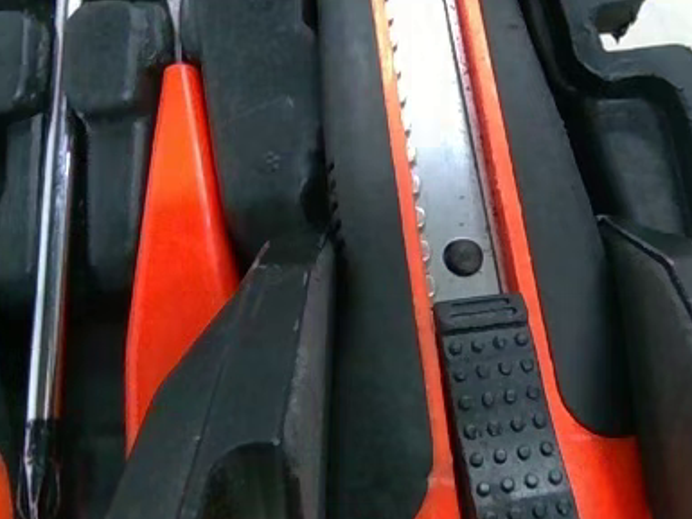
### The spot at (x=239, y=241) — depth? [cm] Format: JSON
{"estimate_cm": 10.2}

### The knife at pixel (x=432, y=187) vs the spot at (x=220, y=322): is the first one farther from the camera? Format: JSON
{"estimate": true}

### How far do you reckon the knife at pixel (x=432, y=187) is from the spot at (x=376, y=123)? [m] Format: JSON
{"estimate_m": 0.012}

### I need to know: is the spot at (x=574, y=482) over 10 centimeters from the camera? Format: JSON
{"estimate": false}

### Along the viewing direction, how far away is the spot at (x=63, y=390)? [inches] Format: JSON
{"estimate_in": 4.1}

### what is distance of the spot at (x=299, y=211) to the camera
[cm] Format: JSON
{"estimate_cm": 10.3}

